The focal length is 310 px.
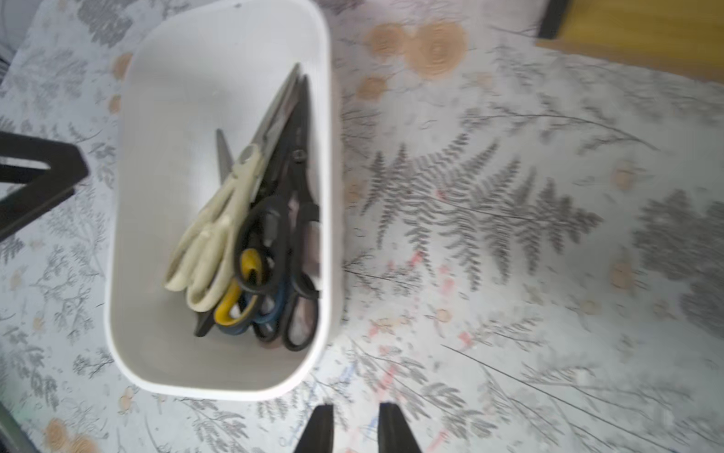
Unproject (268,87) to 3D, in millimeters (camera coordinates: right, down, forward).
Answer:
(-84, -115, 281)

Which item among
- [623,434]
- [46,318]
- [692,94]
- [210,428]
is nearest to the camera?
[623,434]

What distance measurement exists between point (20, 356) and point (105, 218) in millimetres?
163

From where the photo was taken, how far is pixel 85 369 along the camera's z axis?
28.1cm

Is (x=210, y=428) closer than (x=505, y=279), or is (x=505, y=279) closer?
(x=505, y=279)

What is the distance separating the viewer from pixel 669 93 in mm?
206

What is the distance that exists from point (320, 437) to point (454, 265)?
163 mm

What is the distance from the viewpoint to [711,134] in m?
0.197

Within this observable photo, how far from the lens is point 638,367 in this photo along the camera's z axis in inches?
7.20

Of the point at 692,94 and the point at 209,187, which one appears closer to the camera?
the point at 692,94

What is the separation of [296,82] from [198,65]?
0.084m

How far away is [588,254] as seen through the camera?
0.655 ft

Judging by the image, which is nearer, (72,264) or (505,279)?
(505,279)

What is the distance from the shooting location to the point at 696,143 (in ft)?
0.649

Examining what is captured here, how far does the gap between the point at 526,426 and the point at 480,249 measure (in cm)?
10.7

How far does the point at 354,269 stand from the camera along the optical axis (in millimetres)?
234

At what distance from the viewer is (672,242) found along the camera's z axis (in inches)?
7.51

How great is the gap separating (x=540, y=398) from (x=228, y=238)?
0.230 metres

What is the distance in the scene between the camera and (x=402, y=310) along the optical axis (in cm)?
22.1

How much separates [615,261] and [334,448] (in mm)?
222

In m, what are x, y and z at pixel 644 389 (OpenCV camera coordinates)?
(0.166, 0.090, 0.180)

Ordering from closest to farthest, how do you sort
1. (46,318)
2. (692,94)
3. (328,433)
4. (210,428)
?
(328,433), (692,94), (210,428), (46,318)

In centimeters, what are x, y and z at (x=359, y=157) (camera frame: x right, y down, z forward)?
(-0.2, -5.0, 24.9)
